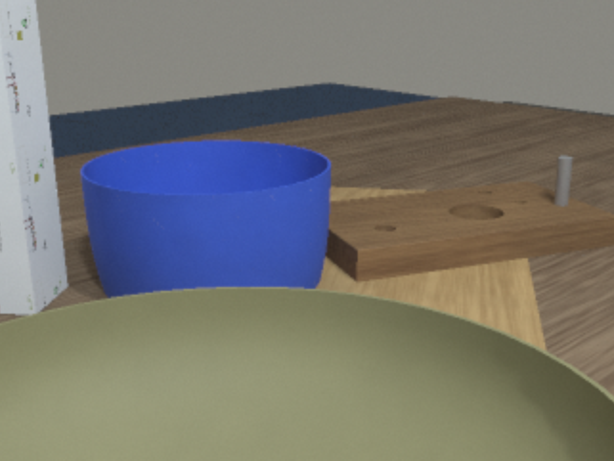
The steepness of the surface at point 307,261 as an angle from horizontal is 83 degrees.
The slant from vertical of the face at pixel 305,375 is 41 degrees.
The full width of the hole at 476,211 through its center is 3.8 centimetres.
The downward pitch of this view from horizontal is 17 degrees.
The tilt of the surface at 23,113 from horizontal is 90 degrees.
